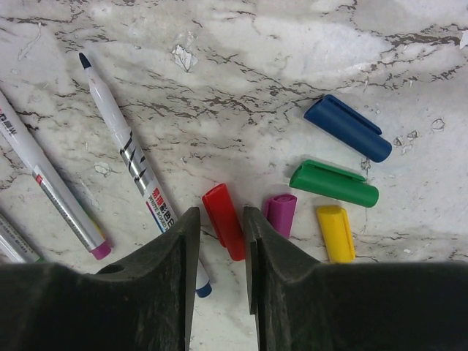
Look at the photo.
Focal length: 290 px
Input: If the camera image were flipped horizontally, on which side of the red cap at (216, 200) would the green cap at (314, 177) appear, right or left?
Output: left
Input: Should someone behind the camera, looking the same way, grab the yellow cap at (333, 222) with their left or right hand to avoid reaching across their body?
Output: right
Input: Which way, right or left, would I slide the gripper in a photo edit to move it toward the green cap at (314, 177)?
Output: right
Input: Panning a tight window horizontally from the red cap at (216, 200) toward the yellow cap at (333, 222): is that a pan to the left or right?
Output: right
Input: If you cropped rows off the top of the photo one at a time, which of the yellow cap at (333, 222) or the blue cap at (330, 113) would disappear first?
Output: the blue cap
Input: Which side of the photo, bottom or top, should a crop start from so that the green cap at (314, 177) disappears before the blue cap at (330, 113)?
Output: bottom
